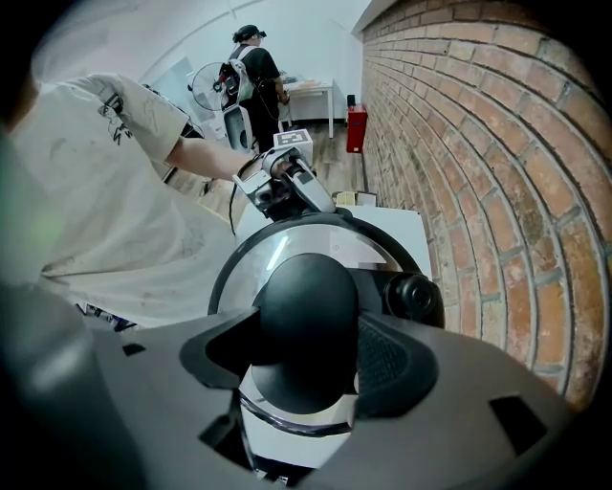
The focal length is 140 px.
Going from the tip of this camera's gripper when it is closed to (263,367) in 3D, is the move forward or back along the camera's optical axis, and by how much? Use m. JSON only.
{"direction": "back", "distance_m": 0.022}

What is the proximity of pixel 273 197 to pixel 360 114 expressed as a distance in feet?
5.785

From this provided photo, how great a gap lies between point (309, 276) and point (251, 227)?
422 mm

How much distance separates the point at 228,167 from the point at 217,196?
6.121 feet

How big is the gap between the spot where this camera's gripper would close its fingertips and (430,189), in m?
0.520

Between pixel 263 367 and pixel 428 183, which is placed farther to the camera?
pixel 428 183

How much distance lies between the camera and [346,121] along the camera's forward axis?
200.1 centimetres

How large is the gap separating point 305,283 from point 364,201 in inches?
34.29

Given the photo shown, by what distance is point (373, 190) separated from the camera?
3.594 ft

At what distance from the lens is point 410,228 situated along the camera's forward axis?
37.7 cm

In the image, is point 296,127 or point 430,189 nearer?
point 430,189

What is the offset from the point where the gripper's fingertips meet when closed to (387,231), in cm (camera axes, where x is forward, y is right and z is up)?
(27.7, 24.1, 8.0)

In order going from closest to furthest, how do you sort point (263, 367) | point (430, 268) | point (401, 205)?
point (263, 367) < point (430, 268) < point (401, 205)

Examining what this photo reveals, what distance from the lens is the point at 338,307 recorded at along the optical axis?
0.300 feet

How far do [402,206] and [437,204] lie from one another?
0.843ft

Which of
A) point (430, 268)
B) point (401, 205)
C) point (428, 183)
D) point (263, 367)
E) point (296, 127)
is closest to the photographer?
point (263, 367)

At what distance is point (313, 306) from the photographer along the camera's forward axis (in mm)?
92

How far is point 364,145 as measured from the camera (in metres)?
1.465

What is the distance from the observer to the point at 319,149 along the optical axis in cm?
182.9

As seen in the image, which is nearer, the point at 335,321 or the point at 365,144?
the point at 335,321

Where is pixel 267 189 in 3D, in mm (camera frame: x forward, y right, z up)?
(215, -61, 79)

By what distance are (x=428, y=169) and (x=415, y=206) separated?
0.466ft

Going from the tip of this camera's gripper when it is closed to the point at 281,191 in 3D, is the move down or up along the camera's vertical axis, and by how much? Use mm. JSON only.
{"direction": "up", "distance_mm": 134}

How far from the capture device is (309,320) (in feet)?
0.293

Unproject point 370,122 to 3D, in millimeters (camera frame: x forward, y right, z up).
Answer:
(1122, 633, 1166)

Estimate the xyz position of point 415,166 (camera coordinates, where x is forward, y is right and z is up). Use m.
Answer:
(0.445, 0.422, 0.288)

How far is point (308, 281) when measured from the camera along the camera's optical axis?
98 mm
